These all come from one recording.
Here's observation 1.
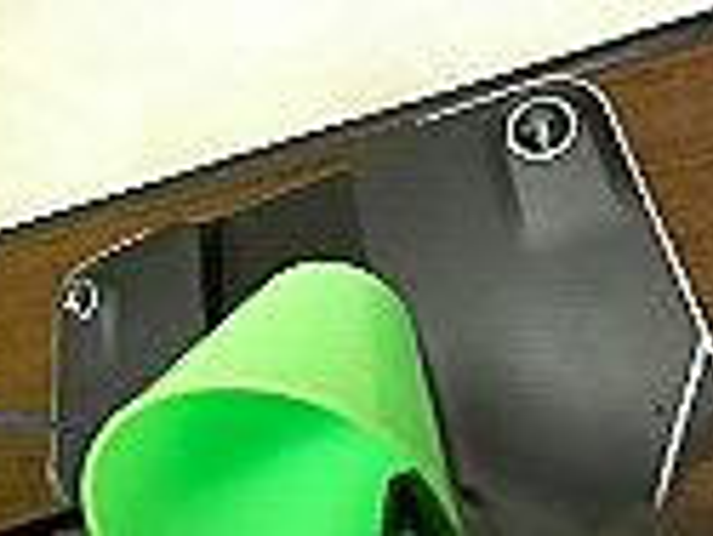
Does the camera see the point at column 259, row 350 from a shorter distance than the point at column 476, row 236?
Yes.
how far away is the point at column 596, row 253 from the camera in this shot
Maybe 39.4 centimeters.
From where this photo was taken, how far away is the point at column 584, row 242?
Maybe 39.9 centimeters.
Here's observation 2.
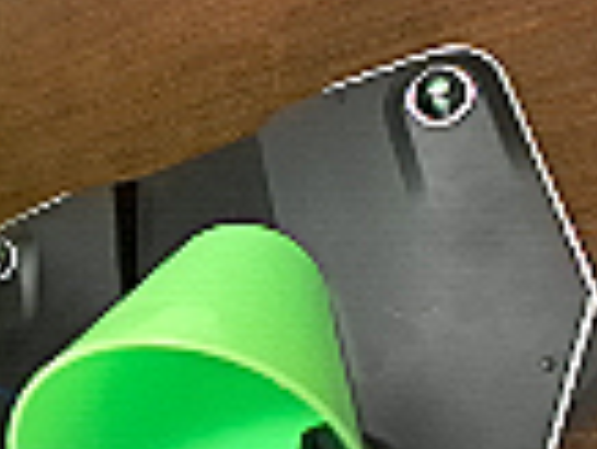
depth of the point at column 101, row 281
Approximately 52.7 centimeters.
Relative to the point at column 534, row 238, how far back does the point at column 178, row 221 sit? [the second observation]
Just about 17.8 centimeters.
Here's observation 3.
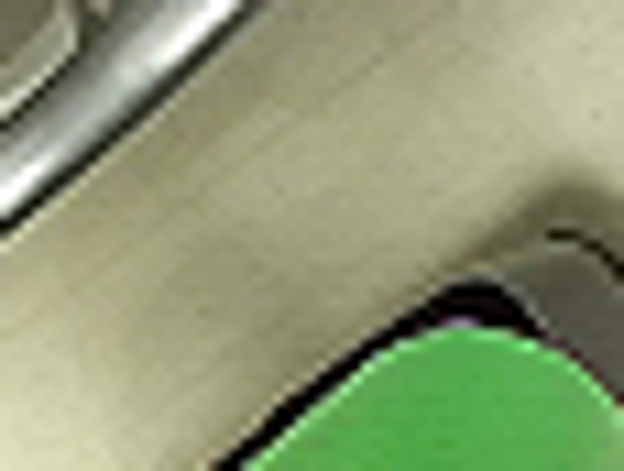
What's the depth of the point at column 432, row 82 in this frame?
It's about 90.3 centimeters away.
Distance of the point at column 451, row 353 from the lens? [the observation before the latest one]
38.6 centimeters, roughly.
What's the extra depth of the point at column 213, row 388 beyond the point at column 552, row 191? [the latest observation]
Approximately 20.3 centimeters.
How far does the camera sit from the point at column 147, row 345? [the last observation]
The point at column 147, row 345 sits about 108.8 centimeters away.
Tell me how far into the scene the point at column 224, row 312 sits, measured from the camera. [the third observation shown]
Maybe 102.9 centimeters.
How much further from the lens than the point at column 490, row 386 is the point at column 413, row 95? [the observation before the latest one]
It's 7.5 centimeters deeper.
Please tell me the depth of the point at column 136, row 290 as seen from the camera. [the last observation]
The camera is 109.8 centimeters from the point at column 136, row 290.
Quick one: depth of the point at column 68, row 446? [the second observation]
Roughly 14.4 centimeters.
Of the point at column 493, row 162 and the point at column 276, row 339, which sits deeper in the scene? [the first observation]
I'd go with the point at column 493, row 162.
